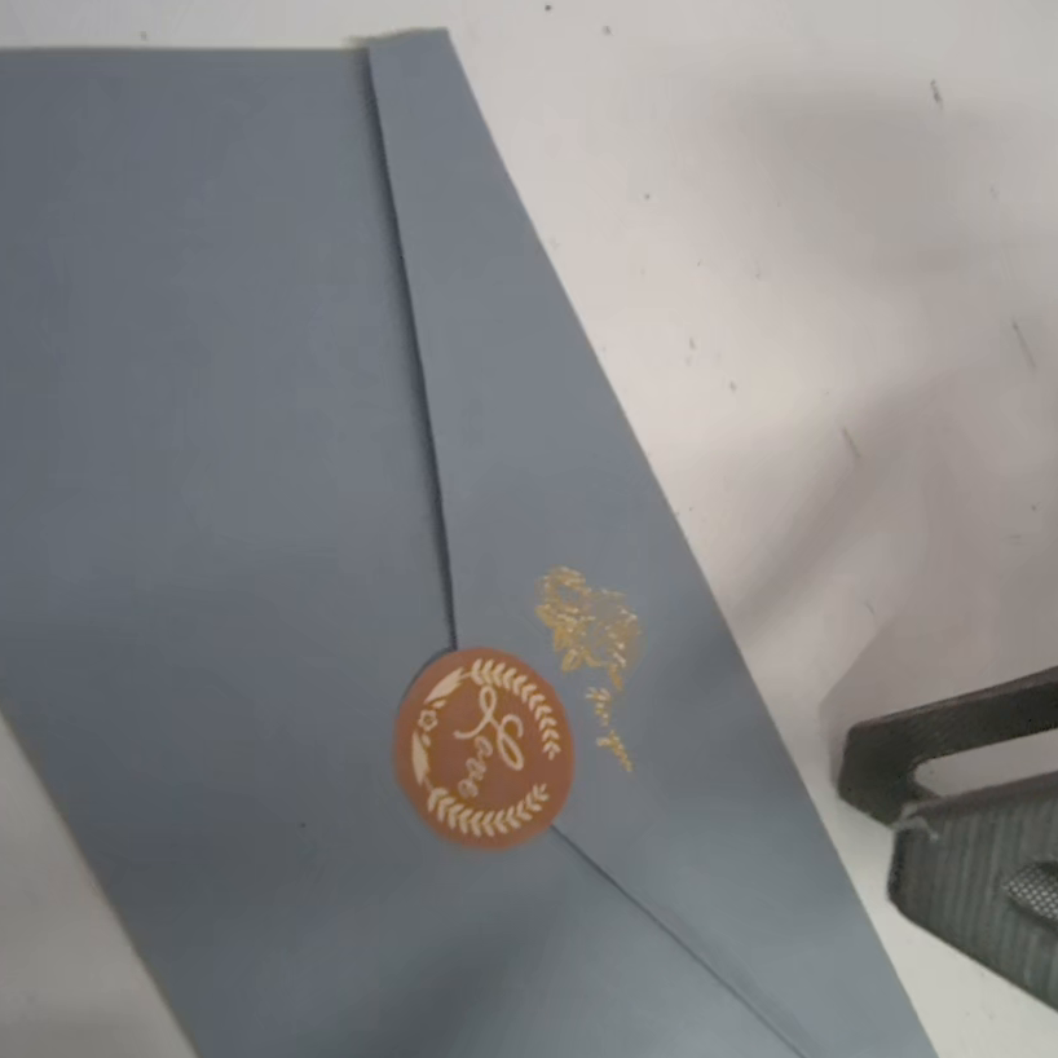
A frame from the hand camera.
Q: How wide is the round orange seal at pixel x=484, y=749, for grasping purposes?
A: 3.1 centimetres
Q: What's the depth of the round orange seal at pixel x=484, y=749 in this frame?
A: 14.5 centimetres
